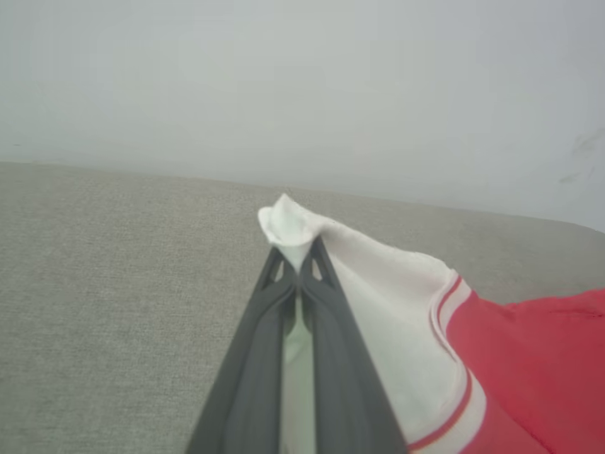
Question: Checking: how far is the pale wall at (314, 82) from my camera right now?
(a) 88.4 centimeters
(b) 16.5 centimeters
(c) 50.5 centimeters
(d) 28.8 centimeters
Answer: (c)

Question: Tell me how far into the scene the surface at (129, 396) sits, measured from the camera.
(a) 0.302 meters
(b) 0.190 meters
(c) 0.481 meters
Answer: (b)

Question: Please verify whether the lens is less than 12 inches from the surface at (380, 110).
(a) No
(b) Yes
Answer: (a)

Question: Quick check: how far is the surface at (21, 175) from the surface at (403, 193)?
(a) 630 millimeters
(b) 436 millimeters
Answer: (a)

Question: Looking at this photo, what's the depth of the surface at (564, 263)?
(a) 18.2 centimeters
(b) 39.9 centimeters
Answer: (b)

